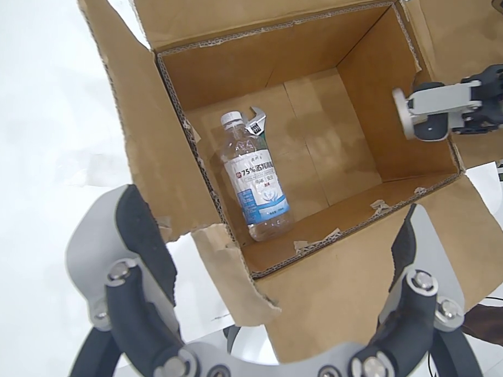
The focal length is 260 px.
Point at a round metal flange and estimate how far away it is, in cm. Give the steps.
Position in the image: (404, 114)
Edges: (397, 88), (411, 139)
Size in the image = sqrt((411 - 397)^2 + (139 - 88)^2) = 53 px
Physical size: about 5.6 cm
Depth = focal length * physical size / size in the image = 260 * 5.6 / 53 = 27.5 cm
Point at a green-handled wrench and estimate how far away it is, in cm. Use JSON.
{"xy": [256, 120], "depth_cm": 41.2}
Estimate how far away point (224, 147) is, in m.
0.376
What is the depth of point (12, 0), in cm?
33.3
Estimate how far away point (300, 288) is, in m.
0.248
